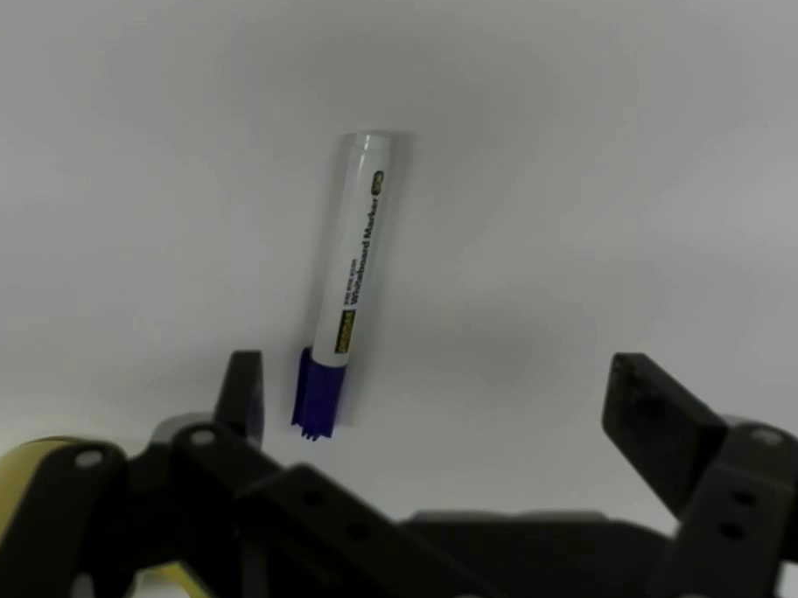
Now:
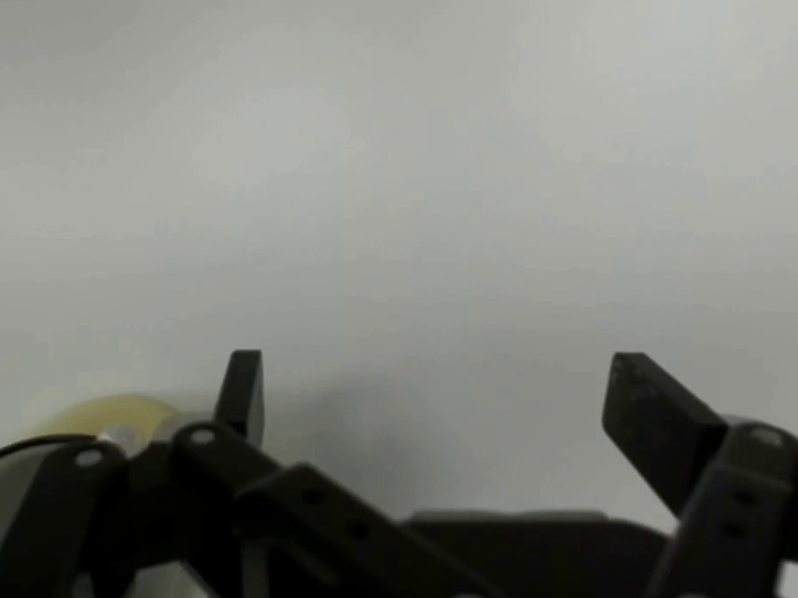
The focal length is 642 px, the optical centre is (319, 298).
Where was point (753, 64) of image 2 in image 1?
out of view
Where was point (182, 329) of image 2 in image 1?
[120, 382]
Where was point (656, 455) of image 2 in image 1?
on the gripper
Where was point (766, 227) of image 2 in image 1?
out of view
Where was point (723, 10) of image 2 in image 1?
out of view
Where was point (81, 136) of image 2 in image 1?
[6, 189]
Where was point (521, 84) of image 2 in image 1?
[517, 151]
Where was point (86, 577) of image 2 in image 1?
on the gripper
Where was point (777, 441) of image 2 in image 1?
on the gripper
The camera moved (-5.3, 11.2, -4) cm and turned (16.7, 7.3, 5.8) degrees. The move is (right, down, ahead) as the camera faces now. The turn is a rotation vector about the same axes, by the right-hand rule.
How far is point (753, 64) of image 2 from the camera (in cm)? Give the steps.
In image 1: out of view, so can't triangulate
Depth by eye ≈ 31.5 cm
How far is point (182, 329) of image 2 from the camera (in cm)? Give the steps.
In image 1: (120, 382)
Lens distortion: small
With the camera's turn undone = (120, 382) rotated by (-16.7, -7.3, -5.8) degrees = (23, 624)
Parallax in y = 624 - 329 = 295 px
Pixels from centre = 624 - 298 = 326 px
Depth = (focal length × move down - pixels from centre × move ahead) / parallax = (642 × 11.2 - 326 × (-4)) / 295 = (7190.4 - (-1304)) / 295 = 8494.4 / 295 = 28.8 cm
